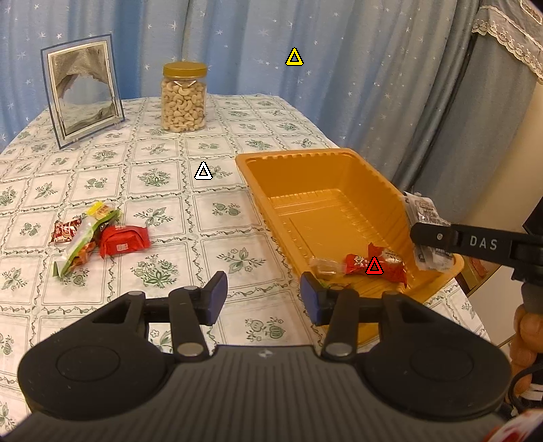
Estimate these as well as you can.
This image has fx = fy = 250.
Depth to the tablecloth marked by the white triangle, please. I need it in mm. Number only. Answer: 396
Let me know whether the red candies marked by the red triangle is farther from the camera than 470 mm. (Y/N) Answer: N.
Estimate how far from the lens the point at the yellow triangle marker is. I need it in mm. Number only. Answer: 774
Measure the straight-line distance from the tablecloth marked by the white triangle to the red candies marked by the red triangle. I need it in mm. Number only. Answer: 287
